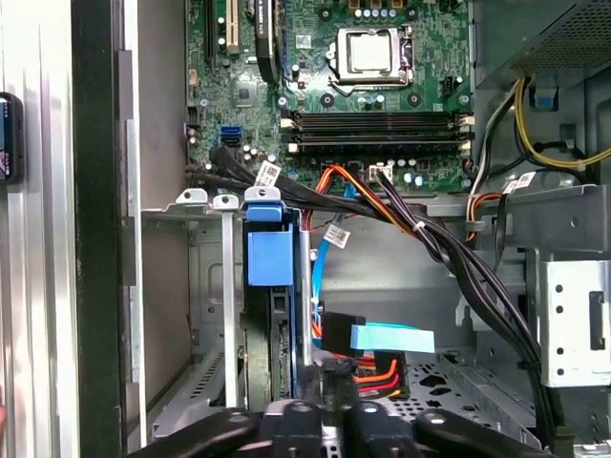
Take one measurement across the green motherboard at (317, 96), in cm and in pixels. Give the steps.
Real size ≈ 24.2 cm
Edges: (187, 96), (470, 96)
Apparent size = 470 − 187 = 283 px
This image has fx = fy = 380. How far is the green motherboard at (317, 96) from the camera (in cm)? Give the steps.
Distance from the camera = focal length × real size ÷ apparent size = 380 × 24.2 ÷ 283 = 32.5 cm
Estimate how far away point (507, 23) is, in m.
0.282
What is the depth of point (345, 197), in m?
0.273
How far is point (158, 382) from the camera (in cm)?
23.5
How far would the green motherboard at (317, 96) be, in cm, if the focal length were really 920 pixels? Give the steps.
Distance from the camera = focal length × real size ÷ apparent size = 920 × 24.2 ÷ 283 = 78.7 cm
